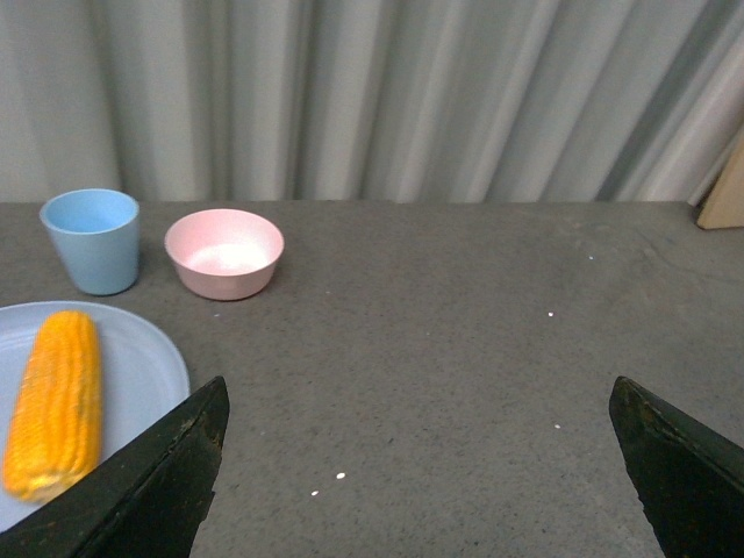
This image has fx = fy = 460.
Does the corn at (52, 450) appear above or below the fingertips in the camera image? Below
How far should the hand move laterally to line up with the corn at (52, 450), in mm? Left by 203mm
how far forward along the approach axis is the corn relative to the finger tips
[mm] ~115mm
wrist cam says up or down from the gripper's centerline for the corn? Down
